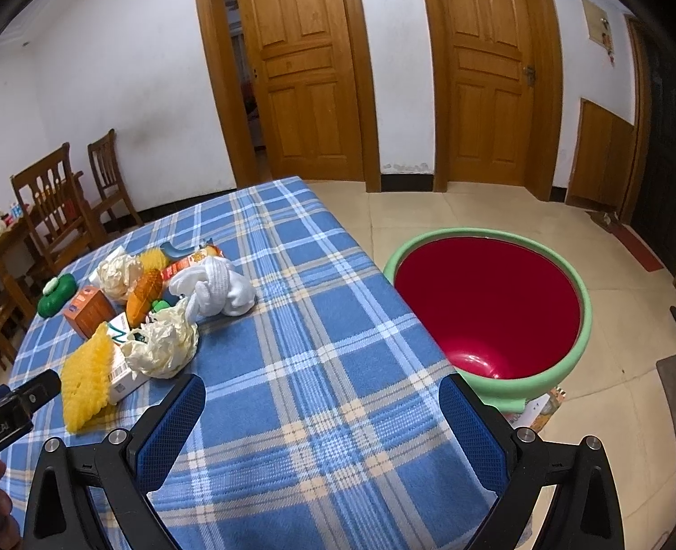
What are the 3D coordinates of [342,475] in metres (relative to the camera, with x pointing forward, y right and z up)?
(0.121, 0.004, -0.106)

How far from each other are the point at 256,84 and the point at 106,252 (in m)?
1.90

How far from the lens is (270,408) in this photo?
15.7cm

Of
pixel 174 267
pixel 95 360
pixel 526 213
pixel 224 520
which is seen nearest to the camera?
pixel 224 520

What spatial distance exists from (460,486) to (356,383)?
9.2cm

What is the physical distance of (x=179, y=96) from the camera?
135.2 centimetres

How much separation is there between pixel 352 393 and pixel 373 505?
71mm

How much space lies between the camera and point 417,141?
154.1 centimetres

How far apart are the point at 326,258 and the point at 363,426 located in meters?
0.17

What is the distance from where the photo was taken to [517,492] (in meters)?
0.04

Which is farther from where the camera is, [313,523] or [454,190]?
[454,190]

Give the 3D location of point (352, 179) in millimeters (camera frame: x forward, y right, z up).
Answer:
(1945, 112, 693)

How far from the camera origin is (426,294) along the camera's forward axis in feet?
1.29

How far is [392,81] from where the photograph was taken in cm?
130.9

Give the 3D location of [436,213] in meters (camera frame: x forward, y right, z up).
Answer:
(1.503, 0.565, 0.360)

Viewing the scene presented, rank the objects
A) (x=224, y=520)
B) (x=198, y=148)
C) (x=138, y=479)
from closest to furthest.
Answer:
(x=138, y=479), (x=224, y=520), (x=198, y=148)

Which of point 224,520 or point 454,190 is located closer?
point 224,520

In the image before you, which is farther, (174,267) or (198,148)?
(198,148)

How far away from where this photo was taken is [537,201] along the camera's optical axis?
1623mm

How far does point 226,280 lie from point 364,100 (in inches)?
63.33

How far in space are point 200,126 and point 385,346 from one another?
6.372 feet

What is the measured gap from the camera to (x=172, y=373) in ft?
0.56

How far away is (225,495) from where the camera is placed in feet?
0.36
